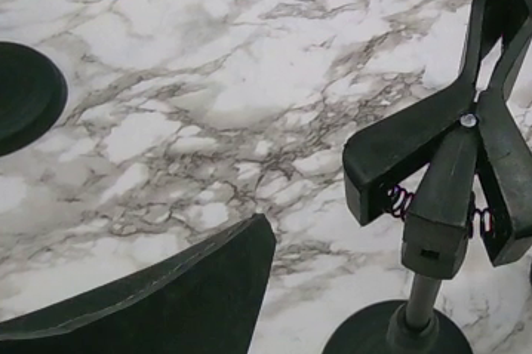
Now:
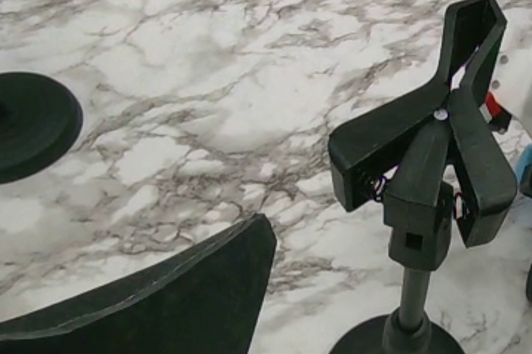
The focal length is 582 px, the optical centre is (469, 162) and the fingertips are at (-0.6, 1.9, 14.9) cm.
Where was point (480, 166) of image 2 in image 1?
[514, 182]
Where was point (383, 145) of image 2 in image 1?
[404, 157]
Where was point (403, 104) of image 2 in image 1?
[427, 108]
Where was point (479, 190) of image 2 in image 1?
[513, 209]
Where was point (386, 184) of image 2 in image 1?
[406, 199]
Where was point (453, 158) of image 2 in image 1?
[480, 169]
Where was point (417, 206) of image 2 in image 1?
[442, 226]
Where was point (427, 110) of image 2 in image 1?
[453, 115]
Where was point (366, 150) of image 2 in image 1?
[386, 162]
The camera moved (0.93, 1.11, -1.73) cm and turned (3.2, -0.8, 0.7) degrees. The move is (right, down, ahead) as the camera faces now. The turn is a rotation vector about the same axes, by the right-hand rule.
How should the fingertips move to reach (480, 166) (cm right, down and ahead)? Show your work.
Match in image 1: (514, 182)
Lens distortion: small
Without the rotation = (514, 182) rotated by (-3.2, 0.8, -0.7) degrees = (523, 214)
Parallax in y = 214 - 166 = 48 px
Pixels from centre = 214 - 162 = 52 px
Depth = (focal length * move down - pixels from centre * move ahead) / parallax = (582 * 1.11 - 52 * (-1.73)) / 48 = (646.02 - (-89.96)) / 48 = 735.98 / 48 = 15.3 cm
Right of the camera = (x - centre x) * depth / focal length = (480 - 469) * 15.3 / 582 = 0.3 cm
Down from the camera = (y - centre y) * depth / focal length = (166 - 162) * 15.3 / 582 = 0.1 cm
Offset = (right, down, depth) - fingertips = (0.3, 0.1, 15.3) - (-0.6, 1.9, 14.9) = (0.9, -1.8, 0.4) cm
Between the fingers? no
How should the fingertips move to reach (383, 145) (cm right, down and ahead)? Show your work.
Match in image 1: (404, 157)
Lens distortion: small
Without the rotation = (404, 157) rotated by (-3.2, 0.8, -0.7) degrees = (412, 190)
Parallax in y = 190 - 145 = 45 px
Pixels from centre = 190 - 162 = 28 px
Depth = (focal length * move down - pixels from centre * move ahead) / parallax = (582 * 1.11 - 28 * (-1.73)) / 45 = (646.02 - (-48.44)) / 45 = 694.46 / 45 = 15.4 cm
Right of the camera = (x - centre x) * depth / focal length = (383 - 469) * 15.4 / 582 = -2.3 cm
Down from the camera = (y - centre y) * depth / focal length = (145 - 162) * 15.4 / 582 = -0.4 cm
Offset = (right, down, depth) - fingertips = (-2.3, -0.4, 15.4) - (-0.6, 1.9, 14.9) = (-1.7, -2.3, 0.5) cm
Between the fingers? no
